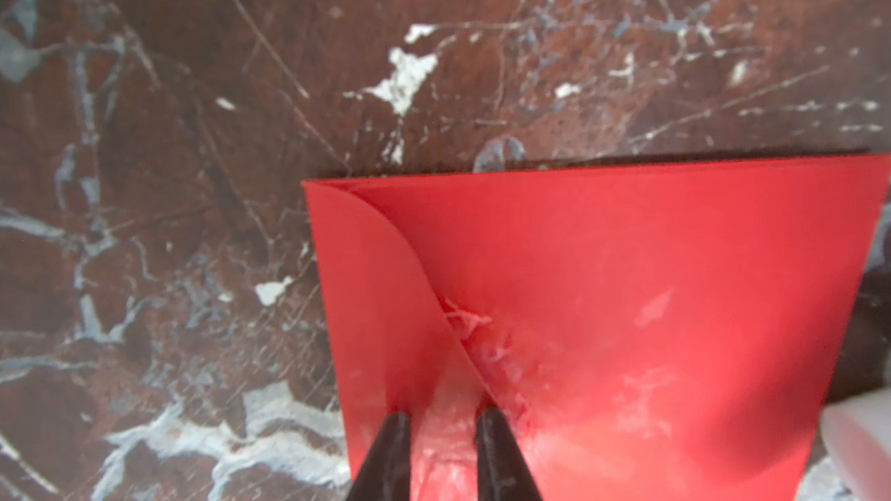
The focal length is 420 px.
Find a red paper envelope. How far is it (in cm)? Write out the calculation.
Pixel: (635, 300)
Endpoints: (338, 384), (834, 362)
Apparent span = √((834 - 338)² + (384 - 362)²) = 496 px
Real span ≈ 11.0 cm
Distance = focal length × real span / apparent span = 420 × 11.0 / 496 = 9.3 cm
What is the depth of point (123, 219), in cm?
8.3
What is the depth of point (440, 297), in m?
0.09
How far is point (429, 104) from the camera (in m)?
0.08
